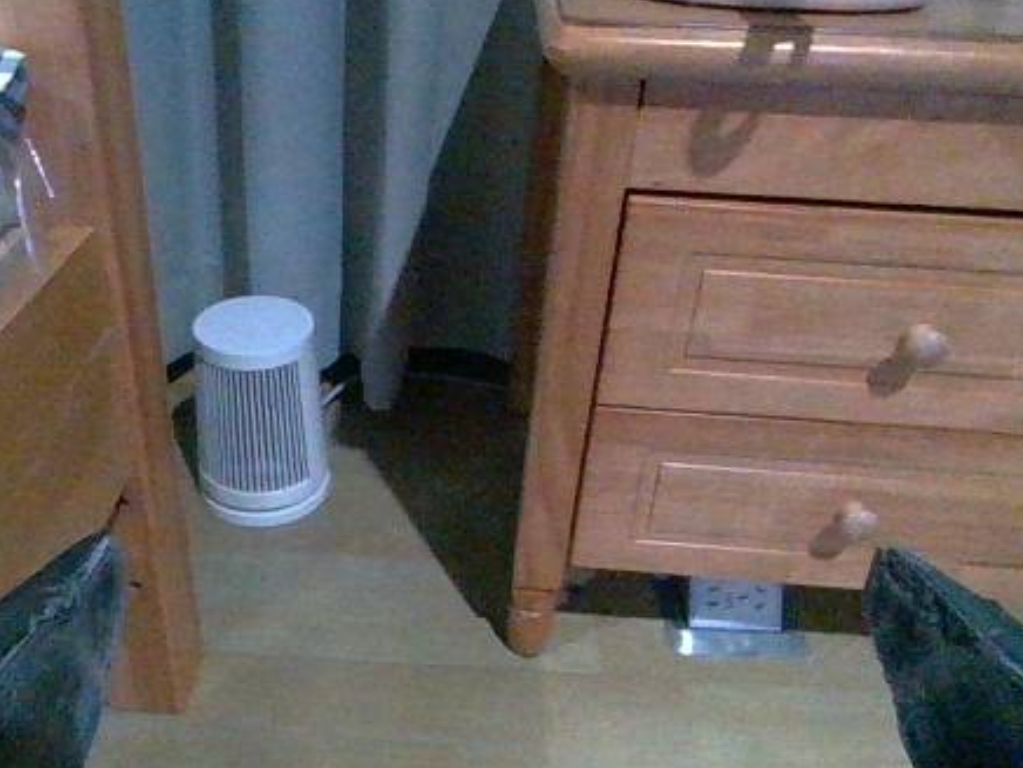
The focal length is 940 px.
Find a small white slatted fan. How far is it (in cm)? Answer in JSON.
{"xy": [261, 440], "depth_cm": 87.7}
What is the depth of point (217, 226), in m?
0.98
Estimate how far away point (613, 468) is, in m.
0.66
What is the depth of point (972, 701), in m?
0.08
